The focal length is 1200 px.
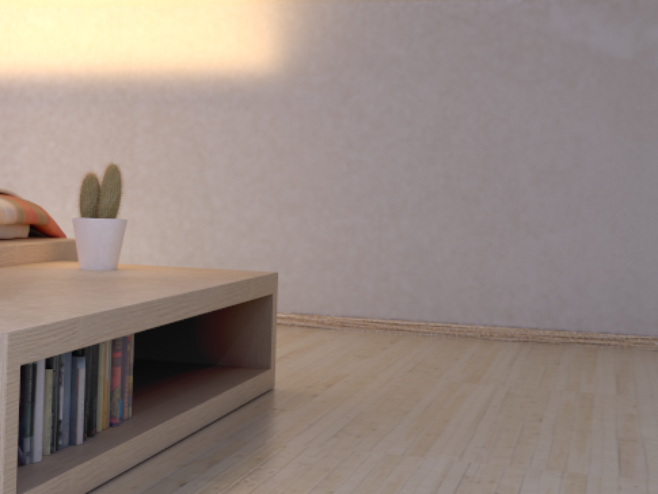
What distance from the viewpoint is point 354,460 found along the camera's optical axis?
94.6 inches

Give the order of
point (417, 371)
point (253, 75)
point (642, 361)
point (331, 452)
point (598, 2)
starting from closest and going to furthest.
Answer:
point (331, 452)
point (417, 371)
point (642, 361)
point (598, 2)
point (253, 75)

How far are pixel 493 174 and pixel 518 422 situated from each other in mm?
1710

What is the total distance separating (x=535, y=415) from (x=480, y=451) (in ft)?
1.53

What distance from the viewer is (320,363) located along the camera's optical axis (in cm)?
370

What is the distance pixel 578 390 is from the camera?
340cm

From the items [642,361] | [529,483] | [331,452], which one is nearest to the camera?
[529,483]

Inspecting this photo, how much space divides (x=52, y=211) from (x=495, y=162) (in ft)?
5.86

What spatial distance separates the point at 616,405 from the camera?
3.19 meters

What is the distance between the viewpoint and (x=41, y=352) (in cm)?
185

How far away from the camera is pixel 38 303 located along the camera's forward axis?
216cm

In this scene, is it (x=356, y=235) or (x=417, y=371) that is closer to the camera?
(x=417, y=371)

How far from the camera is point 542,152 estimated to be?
14.4ft

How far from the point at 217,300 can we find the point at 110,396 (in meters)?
0.44

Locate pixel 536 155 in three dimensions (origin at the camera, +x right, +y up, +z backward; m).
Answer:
(0.75, 0.33, -4.40)

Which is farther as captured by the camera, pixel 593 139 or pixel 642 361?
pixel 593 139

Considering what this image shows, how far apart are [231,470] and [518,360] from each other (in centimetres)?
185

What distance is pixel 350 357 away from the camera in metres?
3.85

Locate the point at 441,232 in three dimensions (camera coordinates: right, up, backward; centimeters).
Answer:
(41, 5, -450)

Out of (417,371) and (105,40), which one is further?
(105,40)

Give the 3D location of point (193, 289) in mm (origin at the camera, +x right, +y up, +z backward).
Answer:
(-290, -91, -2568)

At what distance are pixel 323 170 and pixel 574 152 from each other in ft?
3.02

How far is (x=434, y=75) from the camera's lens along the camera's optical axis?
4477 millimetres
